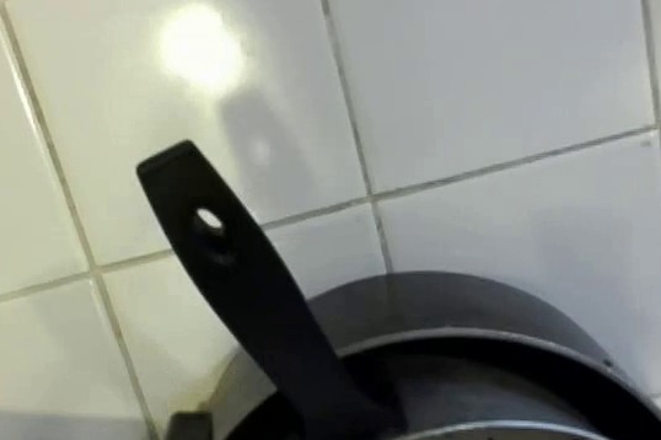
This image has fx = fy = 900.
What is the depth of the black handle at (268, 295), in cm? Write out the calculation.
Actual size: about 2.2 cm
Endpoints: (224, 324), (294, 279)
Size in pixels = sqrt((294 - 224)^2 + (324 - 279)^2) = 83 px
Distance = focal length * actual size / size in pixels = 900 * 2.2 / 83 = 23.9 cm
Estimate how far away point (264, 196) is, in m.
0.34
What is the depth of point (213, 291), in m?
0.23
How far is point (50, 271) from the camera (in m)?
0.35
